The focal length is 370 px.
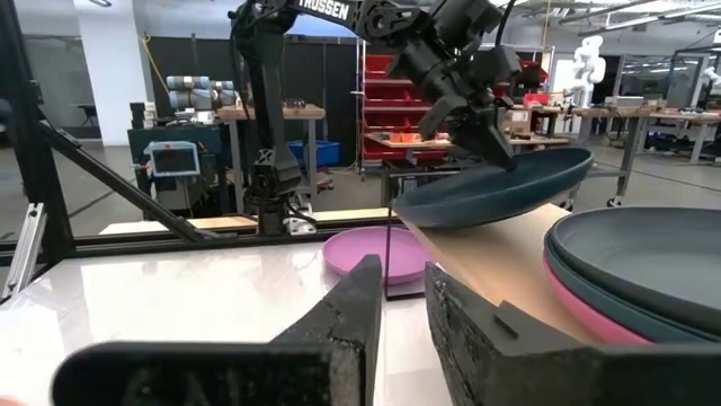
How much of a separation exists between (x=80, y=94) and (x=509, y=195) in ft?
19.39

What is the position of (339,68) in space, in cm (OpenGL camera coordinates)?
(-22.7, 138.7, -369.9)

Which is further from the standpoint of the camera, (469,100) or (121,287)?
(121,287)

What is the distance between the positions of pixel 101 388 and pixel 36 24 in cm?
626.8

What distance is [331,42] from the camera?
365.2 cm

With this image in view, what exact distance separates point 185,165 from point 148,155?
249 mm

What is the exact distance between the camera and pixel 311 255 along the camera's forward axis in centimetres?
65.4

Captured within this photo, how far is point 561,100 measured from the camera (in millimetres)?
3341

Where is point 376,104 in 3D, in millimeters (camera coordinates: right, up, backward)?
(145, 980, -3560)

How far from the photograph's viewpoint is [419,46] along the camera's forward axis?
0.47 m

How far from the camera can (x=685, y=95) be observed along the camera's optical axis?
4589 millimetres

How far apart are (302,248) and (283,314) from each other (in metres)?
0.20

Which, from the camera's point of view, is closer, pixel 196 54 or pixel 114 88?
pixel 196 54

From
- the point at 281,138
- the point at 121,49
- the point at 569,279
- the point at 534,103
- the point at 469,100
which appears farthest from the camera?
the point at 121,49

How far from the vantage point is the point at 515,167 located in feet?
1.48

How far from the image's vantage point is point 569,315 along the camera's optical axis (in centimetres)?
22.7

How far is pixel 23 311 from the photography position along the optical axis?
1.567 feet
